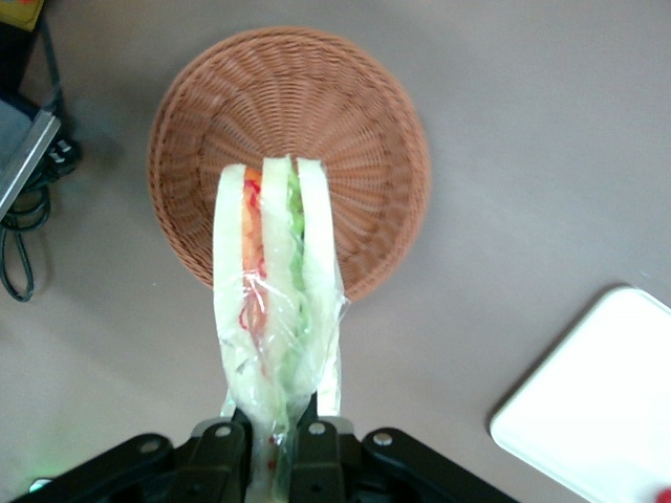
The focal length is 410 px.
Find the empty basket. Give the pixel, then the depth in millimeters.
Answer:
[305, 116], 442 millimeters

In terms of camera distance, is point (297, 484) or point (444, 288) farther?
point (444, 288)

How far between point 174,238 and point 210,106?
0.487 feet

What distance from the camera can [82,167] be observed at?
0.486m

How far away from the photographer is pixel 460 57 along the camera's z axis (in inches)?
16.83

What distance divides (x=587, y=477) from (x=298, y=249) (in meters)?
0.625

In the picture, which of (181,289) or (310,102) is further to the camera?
(181,289)

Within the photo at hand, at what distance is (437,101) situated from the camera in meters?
0.440

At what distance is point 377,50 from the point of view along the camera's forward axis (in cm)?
43.1

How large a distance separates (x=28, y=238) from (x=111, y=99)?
8.42 inches

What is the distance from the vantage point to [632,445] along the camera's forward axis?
53.6cm

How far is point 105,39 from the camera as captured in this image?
0.446 m

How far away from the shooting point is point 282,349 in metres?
0.127

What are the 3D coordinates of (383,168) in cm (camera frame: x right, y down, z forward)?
(4.9, -9.8, 45.1)

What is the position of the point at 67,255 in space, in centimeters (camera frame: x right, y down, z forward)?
(-34.8, -0.2, 51.9)

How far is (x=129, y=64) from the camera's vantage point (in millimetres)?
452

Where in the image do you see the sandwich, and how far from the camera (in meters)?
(275, 304), 0.130 meters

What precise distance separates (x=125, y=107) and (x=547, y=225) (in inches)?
19.90
